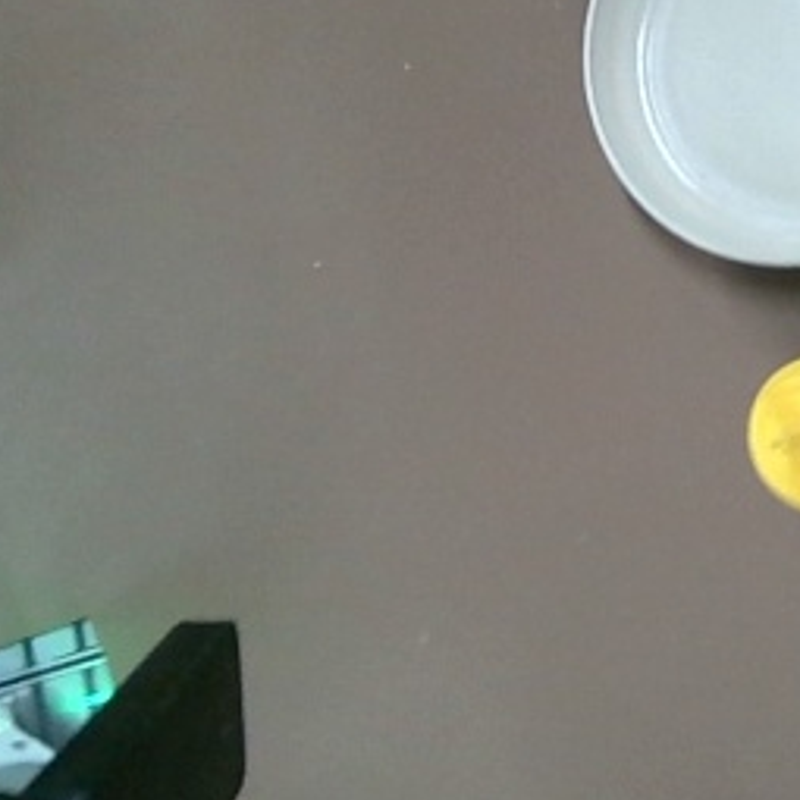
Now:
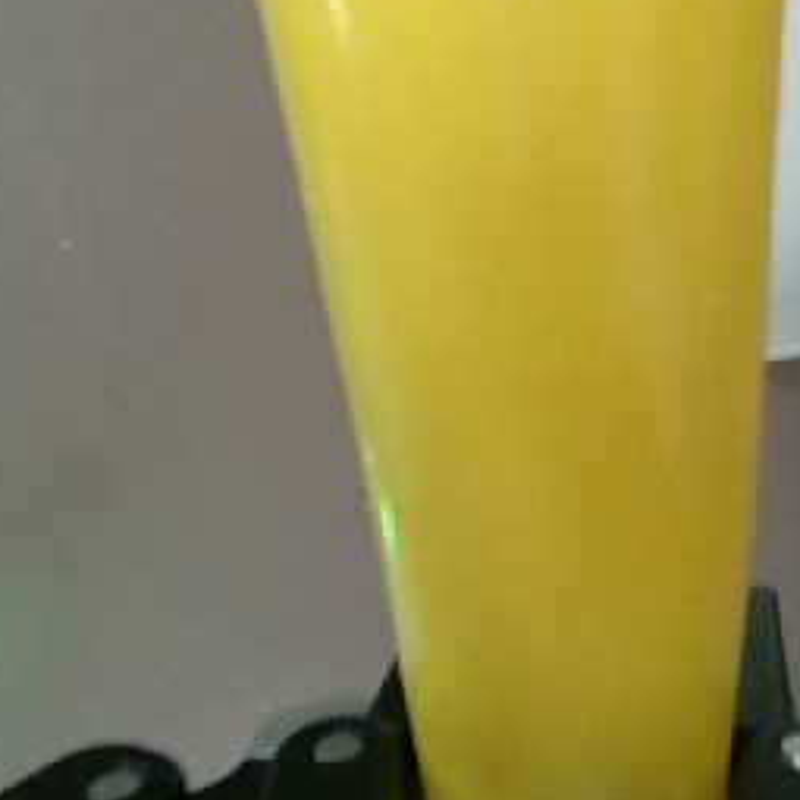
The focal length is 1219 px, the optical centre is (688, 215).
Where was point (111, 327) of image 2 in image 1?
[343, 328]
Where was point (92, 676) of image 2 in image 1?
[281, 632]
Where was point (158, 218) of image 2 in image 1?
[392, 239]
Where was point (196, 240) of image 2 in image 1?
[419, 252]
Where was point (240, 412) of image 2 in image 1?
[437, 383]
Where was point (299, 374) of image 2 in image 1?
[488, 346]
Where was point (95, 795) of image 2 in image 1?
on the gripper
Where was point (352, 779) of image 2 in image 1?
on the gripper
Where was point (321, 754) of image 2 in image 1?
on the gripper
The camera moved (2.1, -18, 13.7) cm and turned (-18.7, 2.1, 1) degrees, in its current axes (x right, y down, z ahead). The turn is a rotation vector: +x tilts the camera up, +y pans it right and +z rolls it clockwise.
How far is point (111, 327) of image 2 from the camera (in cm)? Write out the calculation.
Same point in image 1: (343, 328)
Lens distortion: small
Without the rotation = (343, 328) rotated by (18.7, -2.1, -1) degrees = (284, -70)
Disparity in y = -70 − 327 = -397 px
Pixels from centre = -70 − 215 = -285 px
Depth = (focal length × move down − pixels from centre × move ahead) ÷ disparity = (1219 × (-18) − (-285) × 13.7) ÷ (-397) = (-21942 − (-3904.5)) ÷ (-397) = -18037.5 ÷ (-397) = 45.4 cm
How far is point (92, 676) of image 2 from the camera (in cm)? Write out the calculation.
Same point in image 1: (281, 632)
Lens distortion: small
Without the rotation = (281, 632) rotated by (18.7, -2.1, -1) degrees = (258, 228)
Disparity in y = 228 − 676 = -448 px
Pixels from centre = 228 − 215 = 13 px
Depth = (focal length × move down − pixels from centre × move ahead) ÷ disparity = (1219 × (-18) − 13 × 13.7) ÷ (-448) = (-21942 − 178.1) ÷ (-448) = -22120.1 ÷ (-448) = 49.4 cm
